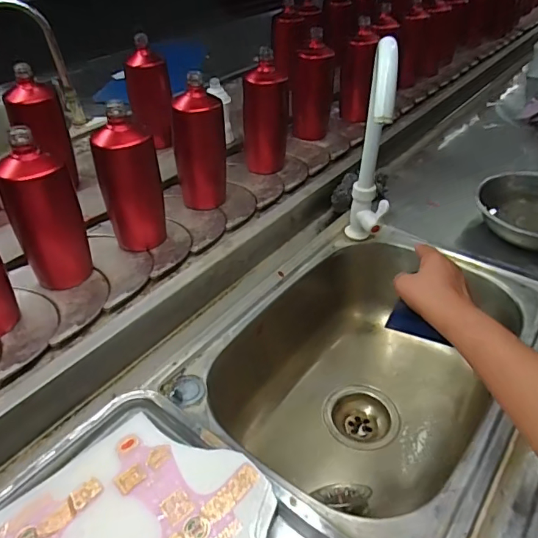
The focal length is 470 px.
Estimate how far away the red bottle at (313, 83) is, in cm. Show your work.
Endpoints: (316, 26), (308, 140)
Physical size ~ 23.8 cm
Apparent size = sqrt((316 - 308)**2 + (140 - 26)**2) = 114 px
Distance = focal length * physical size / apparent size = 470 * 23.8 / 114 = 98.1 cm
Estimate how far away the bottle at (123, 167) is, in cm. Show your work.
Endpoints: (112, 101), (145, 251)
Physical size ~ 21.6 cm
Apparent size = sqrt((145 - 112)**2 + (251 - 101)**2) = 154 px
Distance = focal length * physical size / apparent size = 470 * 21.6 / 154 = 65.9 cm
